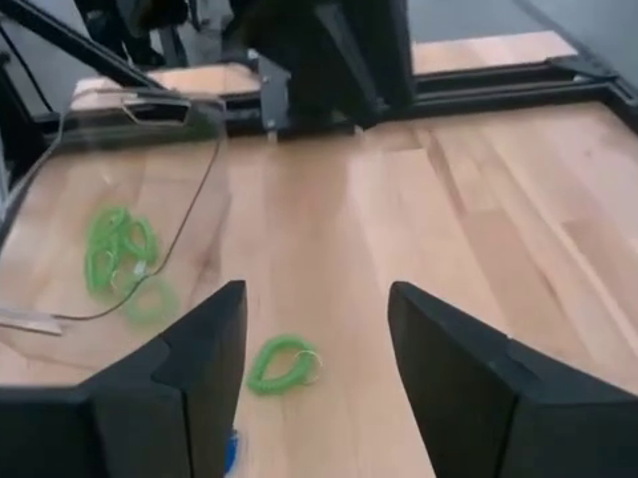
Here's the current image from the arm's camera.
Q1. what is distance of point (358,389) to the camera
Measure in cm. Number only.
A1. 32.6

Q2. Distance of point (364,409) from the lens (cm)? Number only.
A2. 31.7

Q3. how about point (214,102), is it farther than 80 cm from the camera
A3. no

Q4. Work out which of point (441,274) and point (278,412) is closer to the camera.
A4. point (278,412)

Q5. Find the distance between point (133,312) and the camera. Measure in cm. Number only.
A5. 37.0

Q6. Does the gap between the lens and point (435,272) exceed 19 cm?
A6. yes

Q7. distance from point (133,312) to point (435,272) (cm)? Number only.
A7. 27.2

